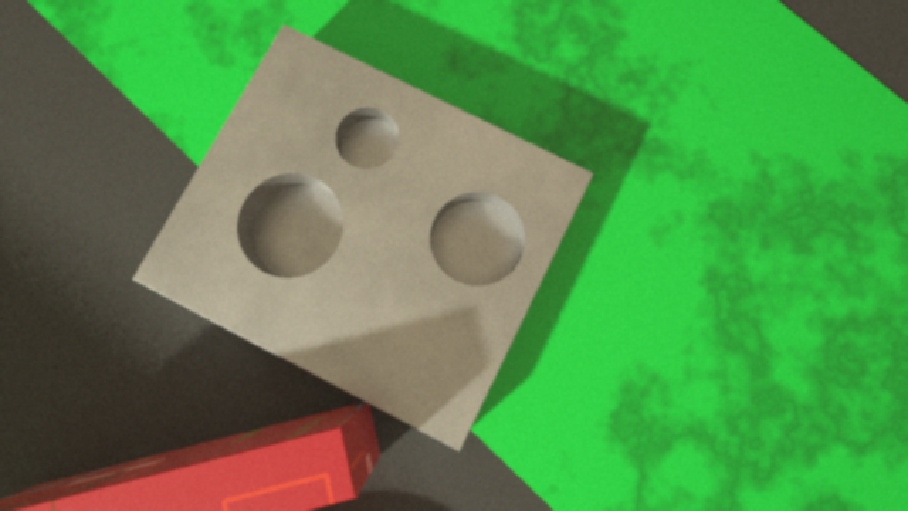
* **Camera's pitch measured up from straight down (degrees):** 8
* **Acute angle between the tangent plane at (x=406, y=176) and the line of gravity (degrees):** 90
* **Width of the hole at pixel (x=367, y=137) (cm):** 3
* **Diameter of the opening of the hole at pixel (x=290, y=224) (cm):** 5
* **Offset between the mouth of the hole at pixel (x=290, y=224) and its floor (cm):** 2
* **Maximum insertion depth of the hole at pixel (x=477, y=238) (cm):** 2
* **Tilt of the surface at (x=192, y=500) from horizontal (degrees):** 0
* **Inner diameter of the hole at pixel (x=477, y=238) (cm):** 5
